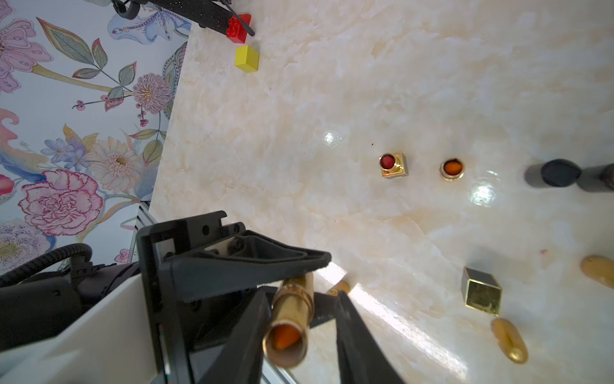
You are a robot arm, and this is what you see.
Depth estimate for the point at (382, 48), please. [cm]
~27.1 centimeters
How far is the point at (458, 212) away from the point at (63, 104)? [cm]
~70.5 centimeters
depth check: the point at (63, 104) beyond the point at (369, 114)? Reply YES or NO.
YES
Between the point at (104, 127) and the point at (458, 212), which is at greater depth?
the point at (104, 127)
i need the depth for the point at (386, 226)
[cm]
~26.0 centimeters
